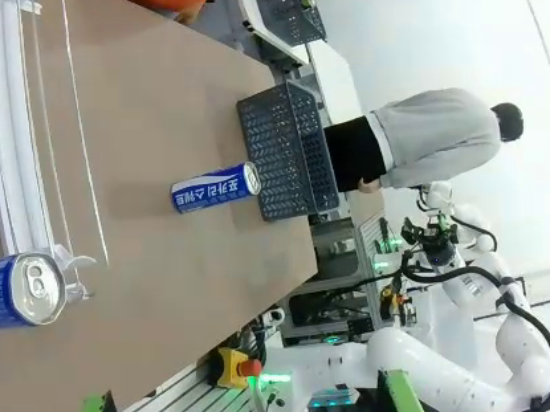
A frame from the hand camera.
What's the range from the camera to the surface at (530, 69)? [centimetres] roughly 395.5 cm
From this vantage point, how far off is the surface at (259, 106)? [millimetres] roughly 1012 mm
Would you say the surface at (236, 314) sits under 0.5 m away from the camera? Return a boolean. false
